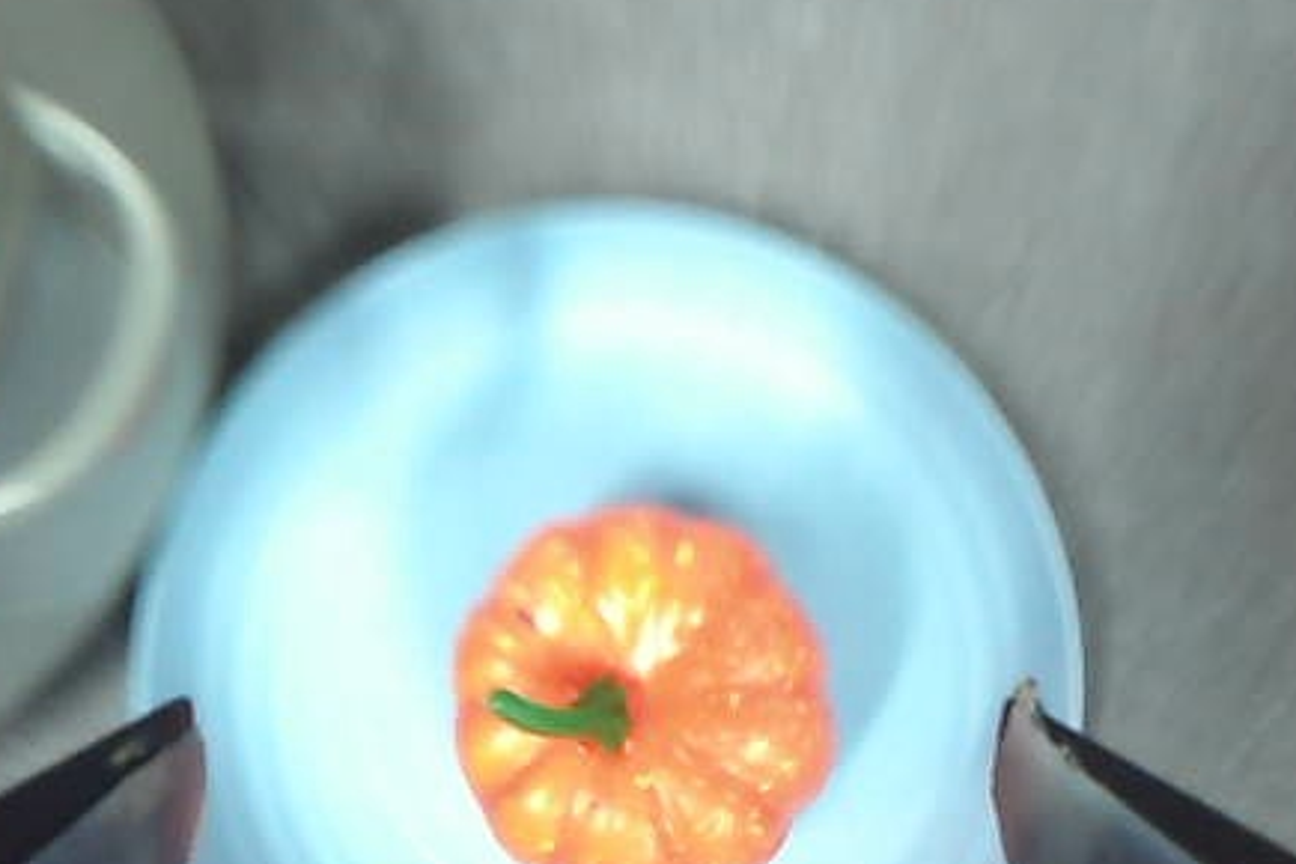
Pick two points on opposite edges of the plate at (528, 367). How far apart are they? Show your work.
Real size ~ 20.1 cm
Opposite edges: (135, 691), (1079, 659)
Apparent size = sqrt((1079 - 135)**2 + (691 - 659)**2) = 945 px
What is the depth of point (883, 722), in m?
0.30
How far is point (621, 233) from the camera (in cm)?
30.7
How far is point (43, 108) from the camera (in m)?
0.21
